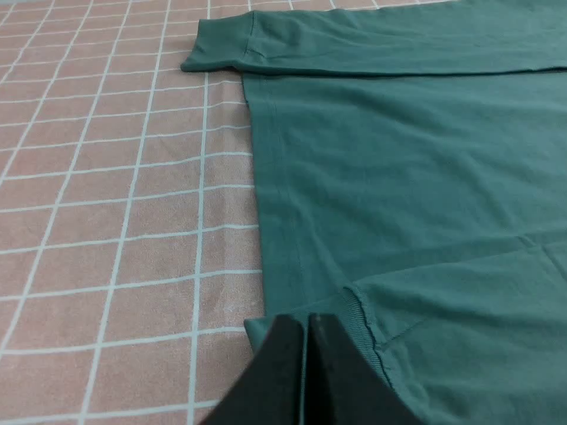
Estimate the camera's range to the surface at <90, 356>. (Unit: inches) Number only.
10.4
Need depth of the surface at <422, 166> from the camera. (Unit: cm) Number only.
36.6
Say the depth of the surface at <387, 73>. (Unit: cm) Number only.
46.5
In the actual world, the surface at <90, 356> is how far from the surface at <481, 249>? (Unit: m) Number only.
0.218
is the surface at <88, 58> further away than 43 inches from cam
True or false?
false
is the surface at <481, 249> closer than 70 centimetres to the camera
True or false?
true
